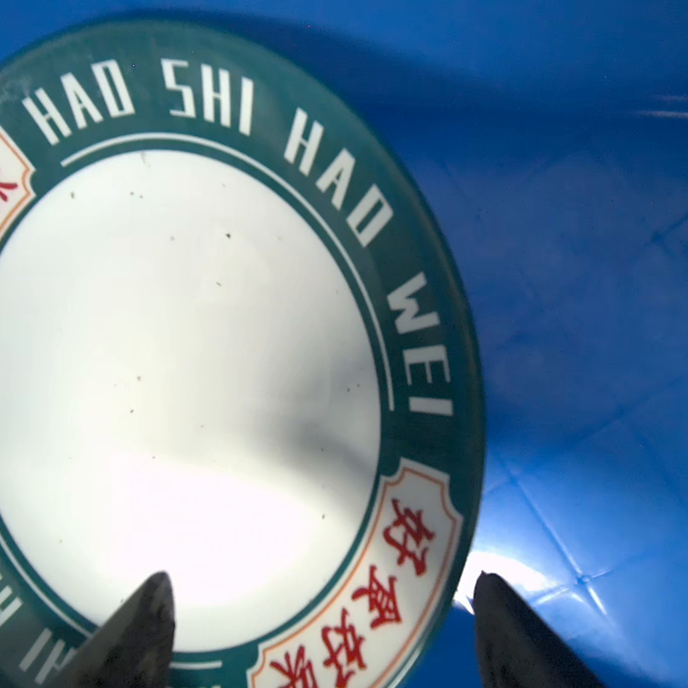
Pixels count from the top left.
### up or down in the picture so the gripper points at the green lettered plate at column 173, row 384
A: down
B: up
B

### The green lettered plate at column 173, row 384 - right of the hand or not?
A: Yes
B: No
B

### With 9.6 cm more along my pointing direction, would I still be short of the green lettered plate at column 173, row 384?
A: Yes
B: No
B

